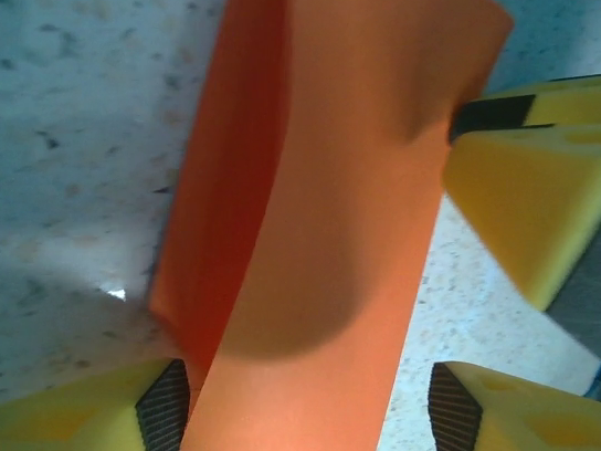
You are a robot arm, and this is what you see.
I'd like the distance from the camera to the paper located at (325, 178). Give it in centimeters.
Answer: 11.0 cm
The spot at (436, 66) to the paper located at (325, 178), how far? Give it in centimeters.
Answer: 4.8 cm
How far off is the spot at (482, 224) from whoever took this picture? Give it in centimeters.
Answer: 9.9 cm
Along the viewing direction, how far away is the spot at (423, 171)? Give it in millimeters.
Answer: 135 mm
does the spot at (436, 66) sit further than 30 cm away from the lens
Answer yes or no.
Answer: no
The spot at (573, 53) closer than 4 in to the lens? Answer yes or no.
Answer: no
